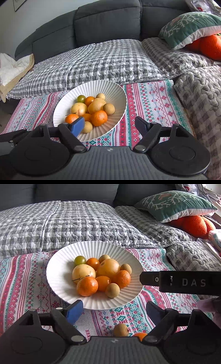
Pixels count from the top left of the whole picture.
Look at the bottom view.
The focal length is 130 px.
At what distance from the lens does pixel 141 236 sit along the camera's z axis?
40.3 centimetres

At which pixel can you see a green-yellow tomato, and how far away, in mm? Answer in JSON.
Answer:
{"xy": [80, 260], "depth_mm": 270}

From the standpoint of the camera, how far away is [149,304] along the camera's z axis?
12.9 cm

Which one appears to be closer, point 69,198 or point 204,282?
point 204,282

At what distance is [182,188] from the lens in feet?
2.07

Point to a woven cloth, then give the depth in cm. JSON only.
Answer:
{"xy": [18, 279], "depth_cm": 23.9}

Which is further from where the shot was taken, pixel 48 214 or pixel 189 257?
pixel 48 214

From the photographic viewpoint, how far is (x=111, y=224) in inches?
16.05

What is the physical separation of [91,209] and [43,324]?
60.9 cm

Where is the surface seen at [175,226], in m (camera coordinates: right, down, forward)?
(0.307, -0.226, 0.504)

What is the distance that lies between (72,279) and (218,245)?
0.61 m

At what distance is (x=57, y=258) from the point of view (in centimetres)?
26.8

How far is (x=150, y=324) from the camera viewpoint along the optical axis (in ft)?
0.72

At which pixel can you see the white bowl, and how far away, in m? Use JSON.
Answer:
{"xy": [61, 259], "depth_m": 0.274}

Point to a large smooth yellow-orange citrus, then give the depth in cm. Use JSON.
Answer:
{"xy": [108, 268], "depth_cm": 25.5}

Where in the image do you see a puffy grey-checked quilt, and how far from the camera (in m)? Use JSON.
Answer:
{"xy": [68, 225], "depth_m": 0.354}

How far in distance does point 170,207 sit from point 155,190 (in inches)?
17.93

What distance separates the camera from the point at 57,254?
273 mm

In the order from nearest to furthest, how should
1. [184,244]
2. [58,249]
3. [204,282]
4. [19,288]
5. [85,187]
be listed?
1. [204,282]
2. [19,288]
3. [58,249]
4. [184,244]
5. [85,187]

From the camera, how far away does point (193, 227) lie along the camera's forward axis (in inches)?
18.62

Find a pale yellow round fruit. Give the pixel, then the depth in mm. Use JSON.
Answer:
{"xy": [83, 272], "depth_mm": 237}

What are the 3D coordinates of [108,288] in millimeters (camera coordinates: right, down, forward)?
(-4, 26, 218)

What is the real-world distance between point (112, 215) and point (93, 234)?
0.22 m
